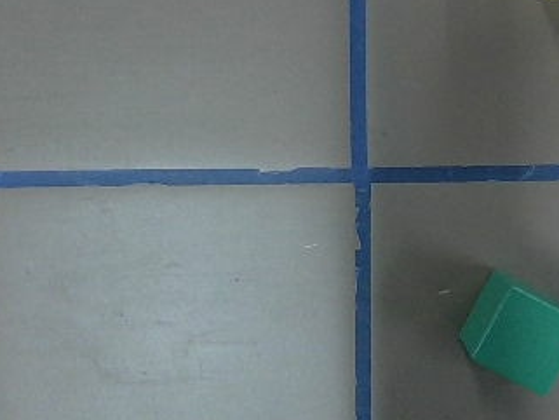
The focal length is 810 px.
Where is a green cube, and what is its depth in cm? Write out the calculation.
Location: (519, 335)
Edge pixels: (498, 372), (541, 296)
Apparent size = √((541 - 498)² + (372 - 296)²) = 87 px
True size ≈ 5.0 cm
Depth = focal length × true size / apparent size = 810 × 5.0 / 87 = 46.6 cm
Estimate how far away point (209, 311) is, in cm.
50.6
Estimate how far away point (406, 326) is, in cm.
50.8
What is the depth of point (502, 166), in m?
0.499
